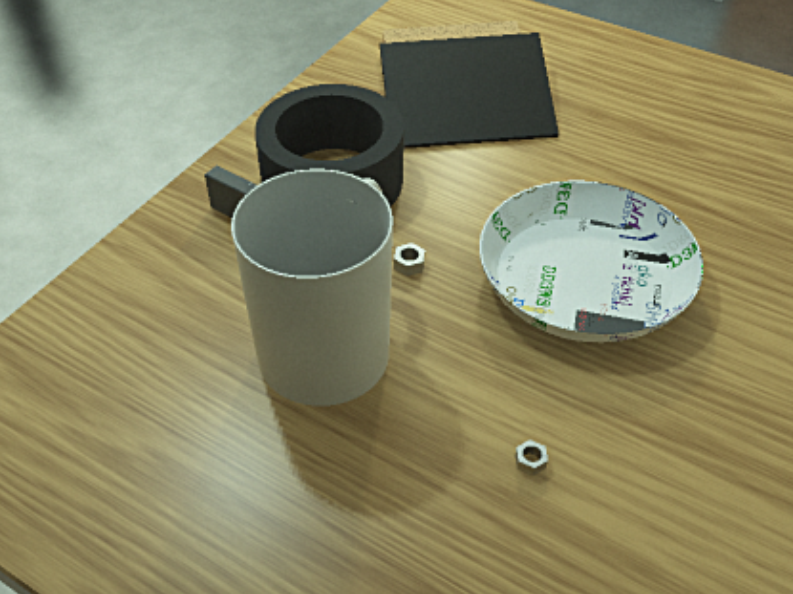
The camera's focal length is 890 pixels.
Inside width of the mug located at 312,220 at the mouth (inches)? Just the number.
3

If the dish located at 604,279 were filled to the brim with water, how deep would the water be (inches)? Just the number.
1

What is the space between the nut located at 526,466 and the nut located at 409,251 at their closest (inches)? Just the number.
6

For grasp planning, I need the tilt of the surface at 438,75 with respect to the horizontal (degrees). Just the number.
19

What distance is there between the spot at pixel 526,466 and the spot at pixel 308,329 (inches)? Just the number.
6

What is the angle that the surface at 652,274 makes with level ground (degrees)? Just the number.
0

